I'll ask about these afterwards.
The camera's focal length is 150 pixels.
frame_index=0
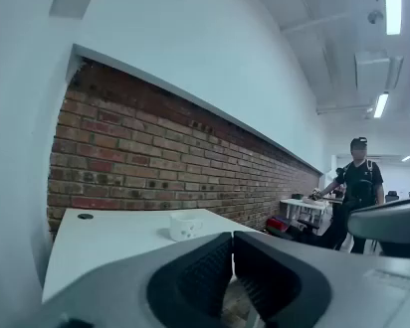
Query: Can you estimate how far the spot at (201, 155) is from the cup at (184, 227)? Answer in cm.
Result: 60.1 centimetres.
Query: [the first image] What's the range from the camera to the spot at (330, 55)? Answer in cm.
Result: 161.8 centimetres.
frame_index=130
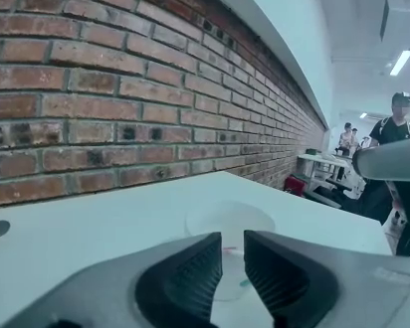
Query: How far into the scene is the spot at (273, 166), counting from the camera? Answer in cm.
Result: 111.8 centimetres.
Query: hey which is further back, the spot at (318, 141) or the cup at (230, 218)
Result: The spot at (318, 141).
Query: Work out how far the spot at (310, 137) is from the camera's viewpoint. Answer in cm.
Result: 204.8 centimetres.
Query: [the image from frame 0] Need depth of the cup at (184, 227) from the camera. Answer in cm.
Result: 52.1 centimetres.
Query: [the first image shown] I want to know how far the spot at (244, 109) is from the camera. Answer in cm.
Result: 108.8 centimetres.
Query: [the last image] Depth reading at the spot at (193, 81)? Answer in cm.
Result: 47.4 centimetres.
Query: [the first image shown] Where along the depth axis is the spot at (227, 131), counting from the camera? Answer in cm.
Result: 119.8 centimetres.
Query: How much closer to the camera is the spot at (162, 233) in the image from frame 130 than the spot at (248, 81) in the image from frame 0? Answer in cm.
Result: 84.4 centimetres.
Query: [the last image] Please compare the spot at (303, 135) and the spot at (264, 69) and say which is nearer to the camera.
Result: The spot at (264, 69).
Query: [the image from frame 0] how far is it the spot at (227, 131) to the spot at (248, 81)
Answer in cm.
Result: 45.2 centimetres.
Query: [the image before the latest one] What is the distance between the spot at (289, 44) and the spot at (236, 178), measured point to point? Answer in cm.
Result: 234.0 centimetres.
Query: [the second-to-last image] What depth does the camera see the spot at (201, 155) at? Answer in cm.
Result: 104.8 centimetres.
